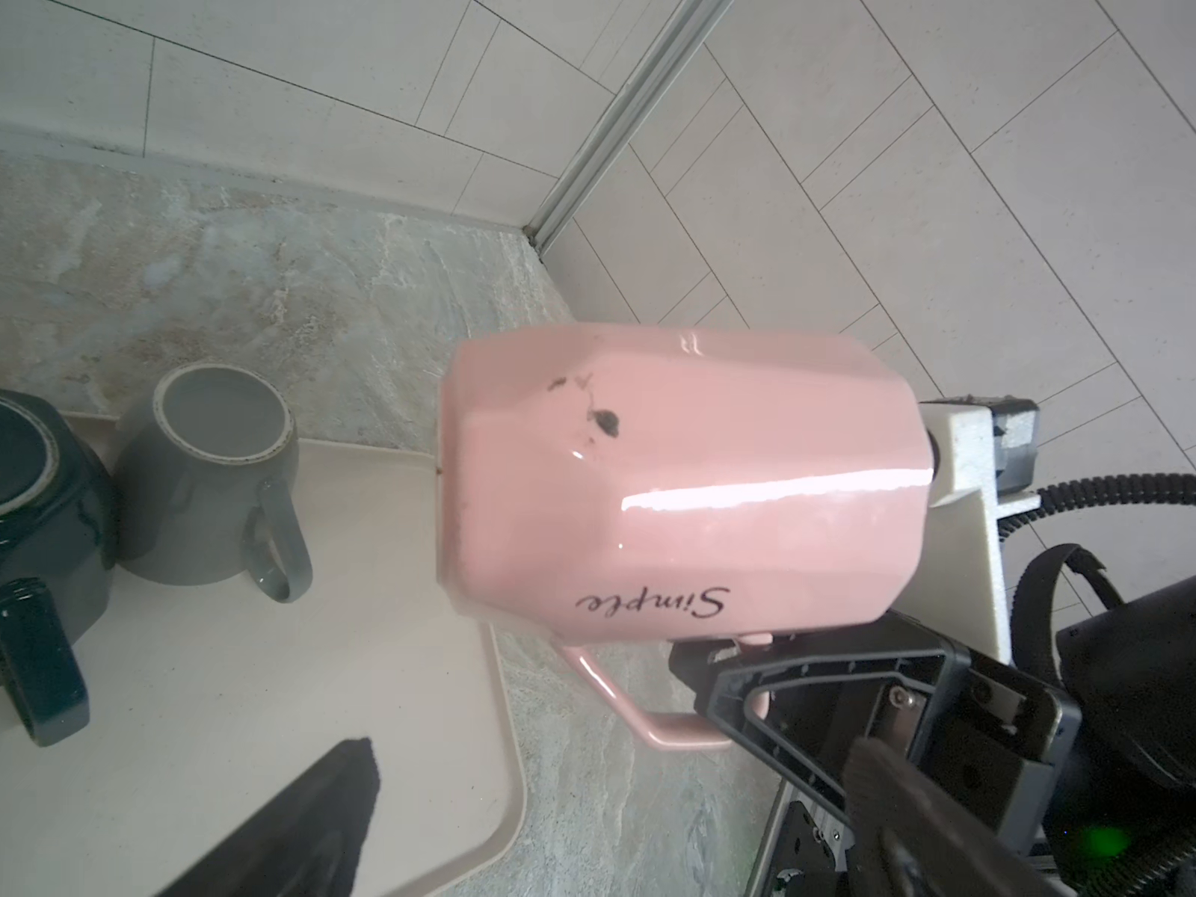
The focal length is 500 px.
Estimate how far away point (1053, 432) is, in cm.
52.2
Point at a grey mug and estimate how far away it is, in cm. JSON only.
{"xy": [208, 443], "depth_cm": 21.9}
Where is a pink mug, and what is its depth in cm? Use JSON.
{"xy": [687, 481], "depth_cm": 10.2}
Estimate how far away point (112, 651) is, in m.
0.243
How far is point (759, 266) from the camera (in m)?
0.630
